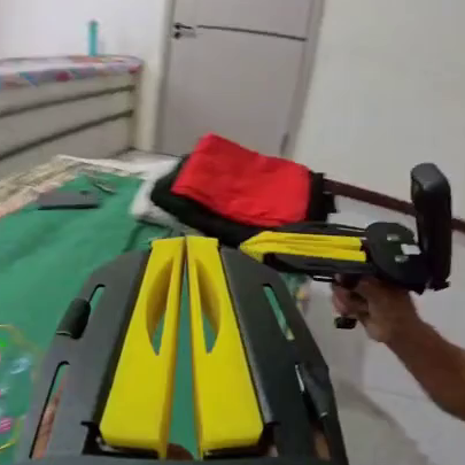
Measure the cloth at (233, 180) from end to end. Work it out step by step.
Real size: about 29.7 cm
Edges: (183, 163), (308, 207)
Size in pixels = sqrt((308 - 183)^2 + (207 - 163)^2) = 133 px
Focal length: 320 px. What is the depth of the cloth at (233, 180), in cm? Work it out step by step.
Depth = focal length * real size / size in pixels = 320 * 29.7 / 133 = 71.5 cm
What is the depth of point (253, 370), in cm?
7.5
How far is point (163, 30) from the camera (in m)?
2.022
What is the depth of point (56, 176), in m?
0.951
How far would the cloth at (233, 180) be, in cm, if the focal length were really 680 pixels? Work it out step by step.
Depth = focal length * real size / size in pixels = 680 * 29.7 / 133 = 151.8 cm
